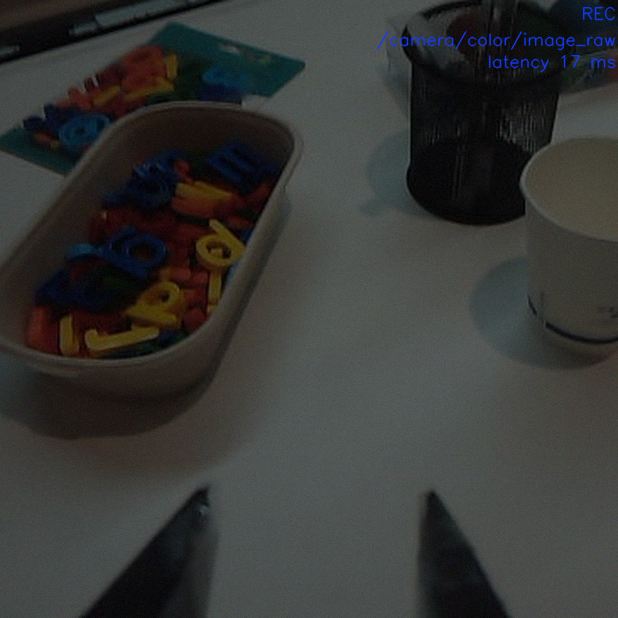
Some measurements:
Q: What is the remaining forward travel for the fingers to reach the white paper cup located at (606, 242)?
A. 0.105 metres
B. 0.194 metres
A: B
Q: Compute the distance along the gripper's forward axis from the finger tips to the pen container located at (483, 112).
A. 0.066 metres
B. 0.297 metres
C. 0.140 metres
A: B
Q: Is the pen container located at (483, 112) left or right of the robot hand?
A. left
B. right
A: B
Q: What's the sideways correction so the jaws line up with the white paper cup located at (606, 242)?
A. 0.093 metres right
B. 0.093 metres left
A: A
